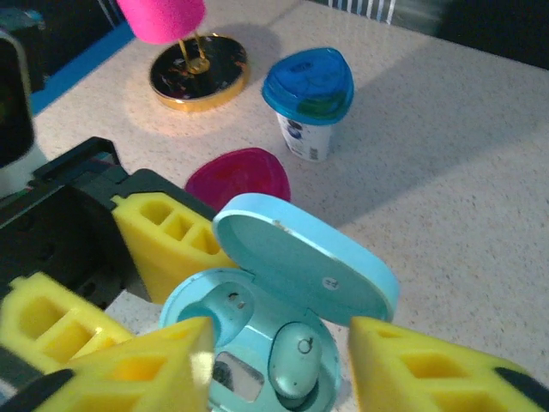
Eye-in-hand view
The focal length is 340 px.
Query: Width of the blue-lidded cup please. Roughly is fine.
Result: About 93 millimetres
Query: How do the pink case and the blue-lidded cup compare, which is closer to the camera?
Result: The pink case
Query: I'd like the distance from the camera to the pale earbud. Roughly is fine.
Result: About 97 millimetres
